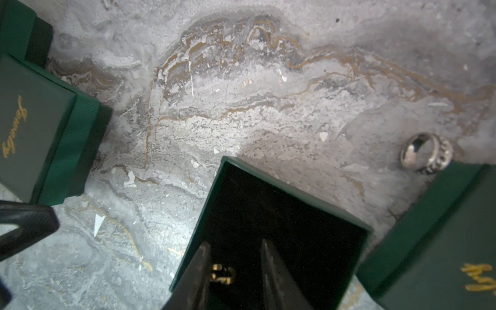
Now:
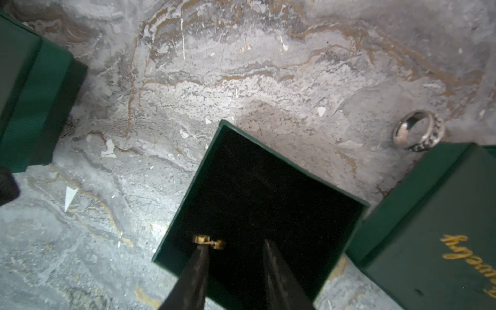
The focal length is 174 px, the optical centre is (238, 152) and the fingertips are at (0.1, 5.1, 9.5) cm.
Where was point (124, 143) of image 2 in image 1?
[143, 174]
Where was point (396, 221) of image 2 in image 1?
[409, 247]
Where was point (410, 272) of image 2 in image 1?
[429, 304]
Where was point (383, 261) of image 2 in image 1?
[397, 291]
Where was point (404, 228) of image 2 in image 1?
[417, 256]
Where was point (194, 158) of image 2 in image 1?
[205, 186]
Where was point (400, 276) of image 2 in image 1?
[418, 309]
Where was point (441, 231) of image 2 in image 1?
[459, 260]
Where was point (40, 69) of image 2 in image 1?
[75, 118]
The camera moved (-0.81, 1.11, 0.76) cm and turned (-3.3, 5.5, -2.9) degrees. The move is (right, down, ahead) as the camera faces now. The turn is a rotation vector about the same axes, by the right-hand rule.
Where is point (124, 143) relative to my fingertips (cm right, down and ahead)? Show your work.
Same point in image 1: (143, 174)
Lens distortion: small, but non-square pixels can throw off triangulation
Estimated depth ≈ 13.2 cm
Right of the camera = (x − centre x) × depth / focal length = (124 − 238) × 13.2 / 174 = -8.6 cm
Down from the camera = (y − centre y) × depth / focal length = (143 − 152) × 13.2 / 174 = -0.7 cm
Offset = (right, down, depth) − fingertips = (-8.6, -0.7, 13.2) − (0.1, 5.1, 9.5) = (-8.7, -5.8, 3.7) cm
Between the fingers? no
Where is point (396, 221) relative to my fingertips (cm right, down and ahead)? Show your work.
Same point in image 1: (409, 247)
Lens distortion: small
With the camera's turn undone = (409, 247) rotated by (3.3, -5.5, 2.9) degrees = (371, 235)
Shift in x = 371 − 396 = -25 px
Pixels from centre = 371 − 238 = 133 px
Depth = (focal length × move right − pixels from centre × move ahead) / shift = (174 × (-0.81) − 133 × 0.76) / (-25) = (-140.94 − 101.08) / (-25) = -242.02 / (-25) = 9.7 cm
Right of the camera ≈ 8.9 cm
Down from the camera ≈ 3.6 cm
Offset = (right, down, depth) − fingertips = (8.9, 3.6, 9.7) − (0.1, 5.1, 9.5) = (8.8, -1.5, 0.2) cm
Between the fingers? no
